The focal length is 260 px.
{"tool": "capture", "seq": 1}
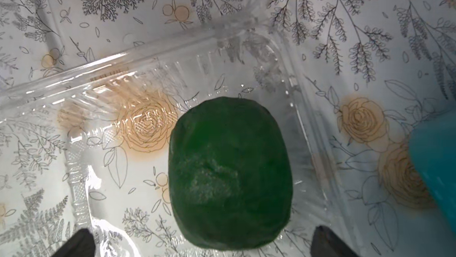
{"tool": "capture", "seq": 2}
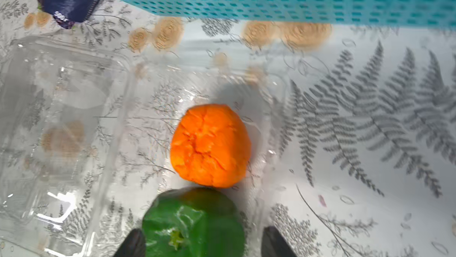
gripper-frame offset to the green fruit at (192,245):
1 cm to the left, 6 cm down and 4 cm forward
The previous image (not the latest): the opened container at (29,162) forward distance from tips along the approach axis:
8 cm
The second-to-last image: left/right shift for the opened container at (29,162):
12 cm to the left
